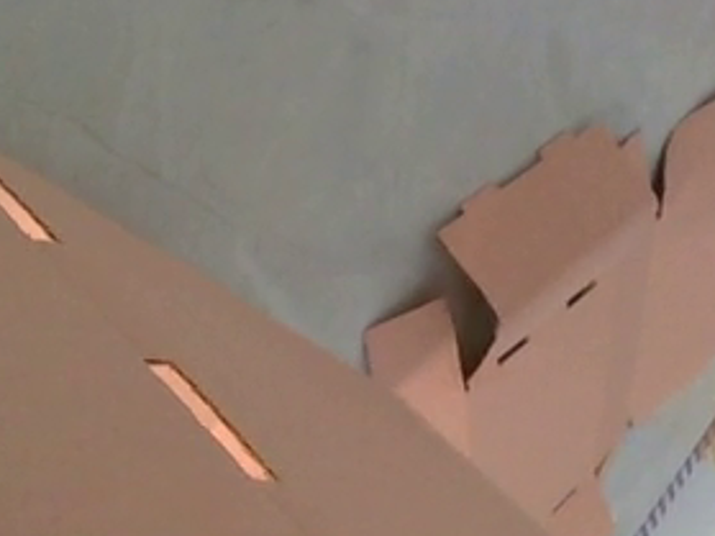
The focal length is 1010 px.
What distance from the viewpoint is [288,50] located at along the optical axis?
281mm

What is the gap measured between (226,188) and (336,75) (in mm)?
47

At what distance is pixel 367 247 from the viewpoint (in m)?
0.341

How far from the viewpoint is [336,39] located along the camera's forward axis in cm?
29.2

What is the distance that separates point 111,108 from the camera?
249 millimetres

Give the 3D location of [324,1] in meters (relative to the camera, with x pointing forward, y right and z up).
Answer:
(0.282, -0.009, 0.073)

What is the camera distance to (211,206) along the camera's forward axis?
28.4cm

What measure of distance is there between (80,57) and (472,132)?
0.158 meters

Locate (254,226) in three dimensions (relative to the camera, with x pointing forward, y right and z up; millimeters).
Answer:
(299, -30, 12)

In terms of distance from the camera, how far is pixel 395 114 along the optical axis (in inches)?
12.71

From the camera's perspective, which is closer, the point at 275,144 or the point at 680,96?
the point at 275,144

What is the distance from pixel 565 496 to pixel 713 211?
0.166m

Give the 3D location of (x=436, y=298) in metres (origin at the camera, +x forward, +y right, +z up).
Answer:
(0.383, 0.031, -0.012)

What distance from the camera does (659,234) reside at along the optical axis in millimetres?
475

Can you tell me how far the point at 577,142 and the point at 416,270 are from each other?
0.090m

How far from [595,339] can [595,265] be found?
66 mm

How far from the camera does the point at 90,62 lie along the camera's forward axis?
0.789 ft

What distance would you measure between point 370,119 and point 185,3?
0.266ft

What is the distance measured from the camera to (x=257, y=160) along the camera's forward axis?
289mm
